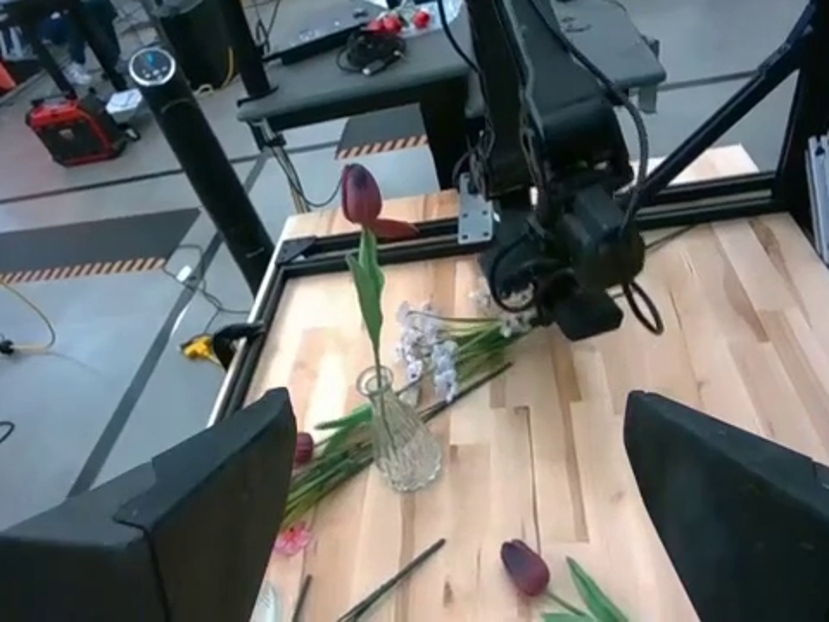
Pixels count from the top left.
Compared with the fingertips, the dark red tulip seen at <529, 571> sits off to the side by 0.09 meters right.
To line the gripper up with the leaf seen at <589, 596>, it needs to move 0.14 meters right.
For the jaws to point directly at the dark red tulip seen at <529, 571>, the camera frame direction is down.
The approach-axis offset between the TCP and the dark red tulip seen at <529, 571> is 0.27 meters.
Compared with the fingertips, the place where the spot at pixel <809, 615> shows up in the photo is lower.
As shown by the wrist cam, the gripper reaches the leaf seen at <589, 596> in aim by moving down.
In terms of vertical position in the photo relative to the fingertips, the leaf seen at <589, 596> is further down.
